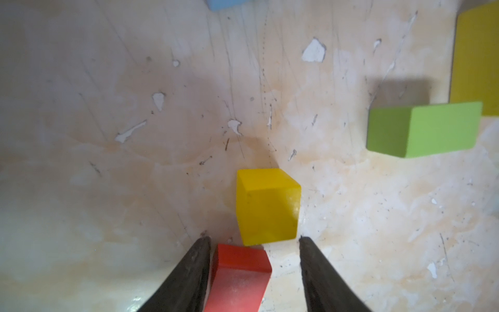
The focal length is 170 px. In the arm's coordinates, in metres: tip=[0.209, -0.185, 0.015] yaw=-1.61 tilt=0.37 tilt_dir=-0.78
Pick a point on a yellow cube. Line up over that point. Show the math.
Yellow cube: pixel (269, 192)
Where the gripper would land: (251, 248)
Offset right in the picture ≈ 0.004 m
Offset up in the picture ≈ 0.038 m
Picture right, in the arm's axes = (cos(yaw), sin(yaw)) = (cos(-1.61), sin(-1.61)) = (-0.039, -0.999)
Picture up, in the arm's axes = (-sin(yaw), cos(yaw)) = (0.999, -0.039)
Move = offset right × picture right + offset up × picture up = 0.004 × (-0.039, -0.999) + 0.038 × (0.999, -0.039) = (0.038, -0.005) m
Goal = tip + move = (0.209, -0.185) + (0.038, -0.005) = (0.247, -0.190) m
Length of the move = √(0.038² + (-0.005)²) = 0.038 m
Lined up before the move (within 0.02 m)? 0.038 ≥ 0.02, so no
